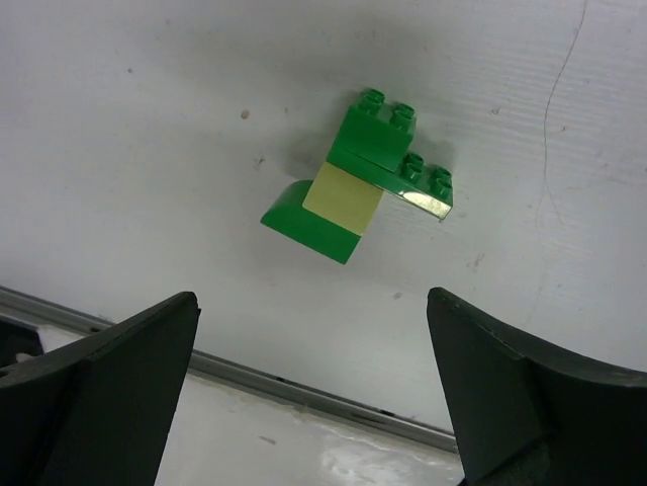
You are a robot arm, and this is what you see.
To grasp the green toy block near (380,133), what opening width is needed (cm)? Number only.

3.1

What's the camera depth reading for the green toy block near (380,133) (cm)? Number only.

17.7

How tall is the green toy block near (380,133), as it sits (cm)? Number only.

3.3

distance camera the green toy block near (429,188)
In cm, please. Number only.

19.0

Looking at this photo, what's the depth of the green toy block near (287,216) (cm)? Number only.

19.3

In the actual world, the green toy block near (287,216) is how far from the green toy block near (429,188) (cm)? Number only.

6.9

